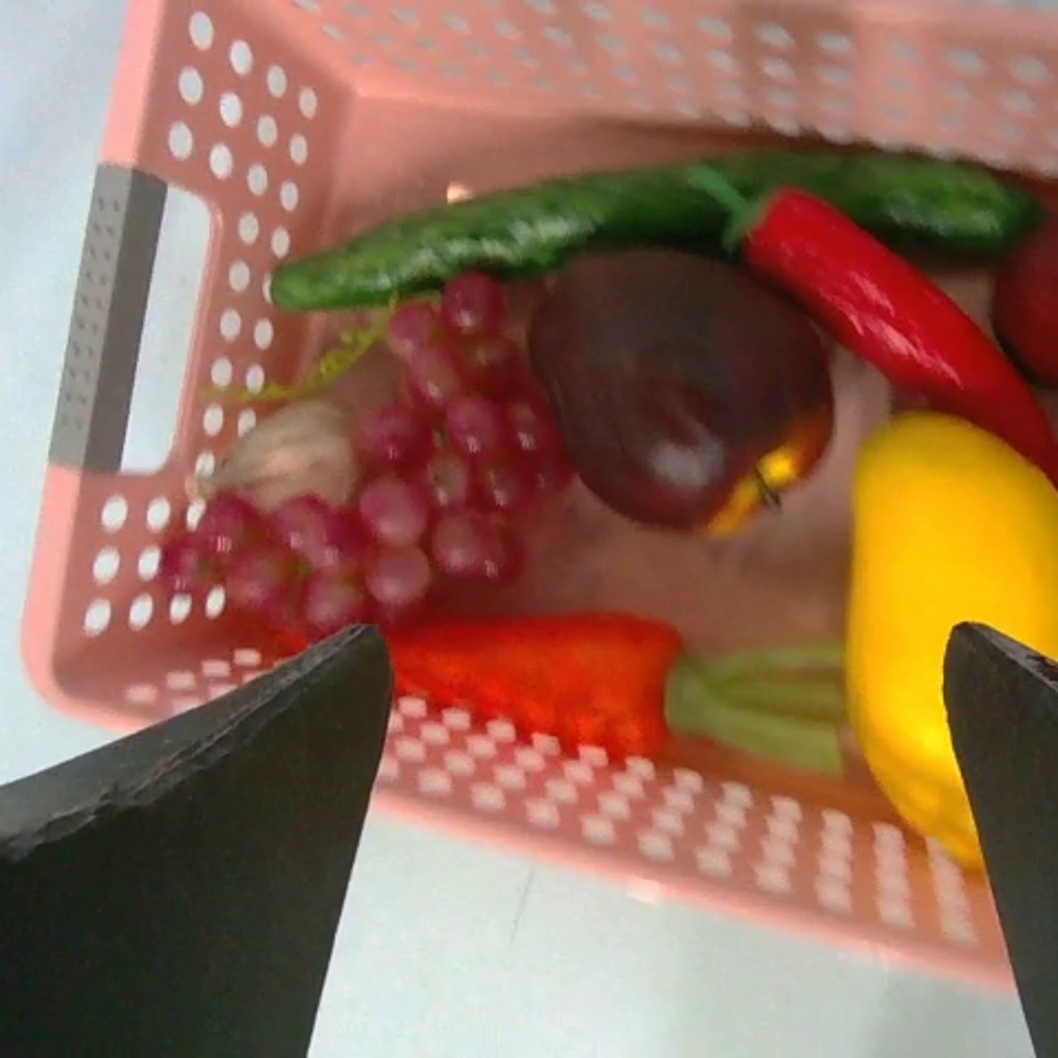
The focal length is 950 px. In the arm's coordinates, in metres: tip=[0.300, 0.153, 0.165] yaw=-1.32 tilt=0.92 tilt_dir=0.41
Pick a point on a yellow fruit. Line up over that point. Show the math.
Yellow fruit: at (951, 574)
Spot straight below the gripper: (762, 598)
Gap right in the picture ≈ 0.052 m
Gap up in the picture ≈ 0.009 m
Picture right, in the arm's axes = (cos(yaw), sin(yaw)) = (cos(-1.32), sin(-1.32)) = (0.248, -0.969)
Picture up, in the arm's axes = (-sin(yaw), cos(yaw)) = (0.969, 0.248)
Move = gap right * picture right + gap up * picture up = 0.052 * (0.248, -0.969) + 0.009 * (0.969, 0.248) = (0.022, -0.048) m
Target = tip + move = (0.300, 0.153) + (0.022, -0.048) = (0.322, 0.105) m
Length of the move = sqrt(0.022^2 + (-0.048)^2) = 0.053 m
Lined up already (within 0.02 m)? 0.053 >= 0.02, so no
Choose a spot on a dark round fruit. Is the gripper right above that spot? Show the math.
Dark round fruit: at (673, 375)
Spot straight below the gripper: (762, 598)
Gap right in the picture ≈ -0.016 m
Gap up in the picture ≈ 0.058 m
Picture right, in the arm's axes = (cos(yaw), sin(yaw)) = (cos(-1.32), sin(-1.32)) = (0.248, -0.969)
Picture up, in the arm's axes = (-sin(yaw), cos(yaw)) = (0.969, 0.248)
Move = gap right * picture right + gap up * picture up = -0.016 * (0.248, -0.969) + 0.058 * (0.969, 0.248) = (0.052, 0.030) m
Target = tip + move = (0.300, 0.153) + (0.052, 0.030) = (0.352, 0.183) m
Length of the move = sqrt(0.052^2 + 0.030^2) = 0.060 m
Lined up (within 0.02 m)? 0.060 >= 0.02, so no
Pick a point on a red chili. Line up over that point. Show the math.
Red chili: at (882, 307)
Spot straight below the gripper: (762, 598)
Gap right in the picture ≈ 0.036 m
Gap up in the picture ≈ 0.079 m
Picture right, in the arm's axes = (cos(yaw), sin(yaw)) = (cos(-1.32), sin(-1.32)) = (0.248, -0.969)
Picture up, in the arm's axes = (-sin(yaw), cos(yaw)) = (0.969, 0.248)
Move = gap right * picture right + gap up * picture up = 0.036 * (0.248, -0.969) + 0.079 * (0.969, 0.248) = (0.085, -0.015) m
Target = tip + move = (0.300, 0.153) + (0.085, -0.015) = (0.385, 0.138) m
Length of the move = sqrt(0.085^2 + (-0.015)^2) = 0.086 m
Lined up already (within 0.02 m)? 0.086 >= 0.02, so no
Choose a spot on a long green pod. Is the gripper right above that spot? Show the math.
Long green pod: at (611, 210)
Spot straight below the gripper: (762, 598)
Gap right in the picture ≈ -0.040 m
Gap up in the picture ≈ 0.113 m
Picture right, in the arm's axes = (cos(yaw), sin(yaw)) = (cos(-1.32), sin(-1.32)) = (0.248, -0.969)
Picture up, in the arm's axes = (-sin(yaw), cos(yaw)) = (0.969, 0.248)
Move = gap right * picture right + gap up * picture up = -0.040 * (0.248, -0.969) + 0.113 * (0.969, 0.248) = (0.100, 0.067) m
Target = tip + move = (0.300, 0.153) + (0.100, 0.067) = (0.400, 0.220) m
Length of the move = sqrt(0.100^2 + 0.067^2) = 0.120 m
Lined up (within 0.02 m)? 0.120 >= 0.02, so no
